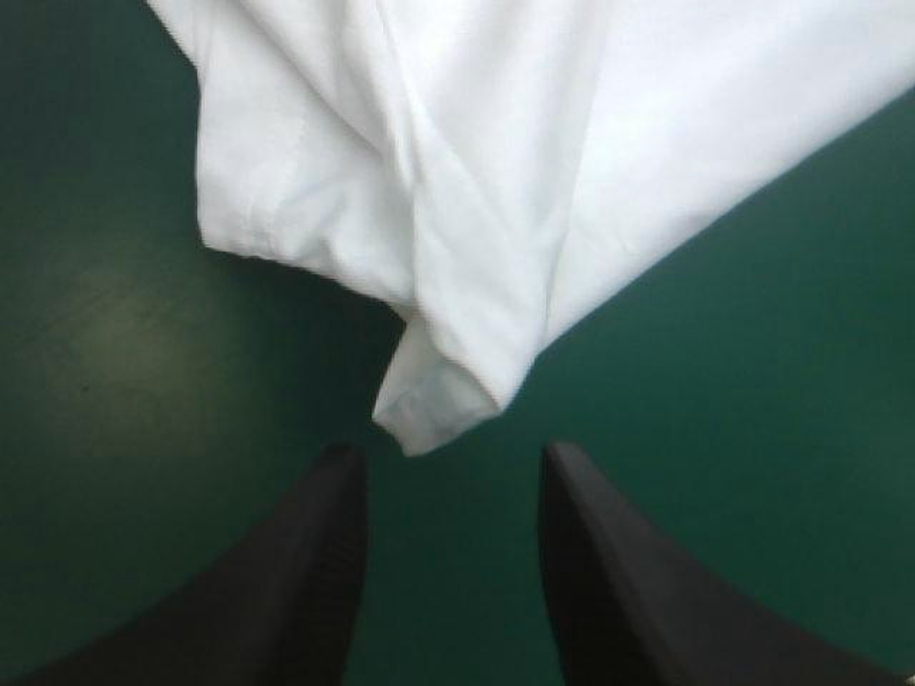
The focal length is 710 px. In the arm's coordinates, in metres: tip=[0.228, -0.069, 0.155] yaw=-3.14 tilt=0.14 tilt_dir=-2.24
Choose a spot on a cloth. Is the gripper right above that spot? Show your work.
Cloth: at (481, 163)
Where the gripper would land: (446, 421)
Offset right in the image ≈ 0.008 m
Offset up in the image ≈ 0.053 m
Image right, in the arm's axes = (cos(yaw), sin(yaw)) = (cos(-3.14), sin(-3.14)) = (-1.000, -0.002)
Image up, in the arm's axes = (-sin(yaw), cos(yaw)) = (0.002, -1.000)
Move = offset right × image right + offset up × image up = 0.008 × (-1.000, -0.002) + 0.053 × (0.002, -1.000) = (-0.008, -0.053) m
New position = tip + move = (0.228, -0.069) + (-0.008, -0.053) = (0.220, -0.122) m
Length of the move = √((-0.008)² + (-0.053)²) = 0.054 m
Lined up (within 0.02 m)? 0.054 ≥ 0.02, so no
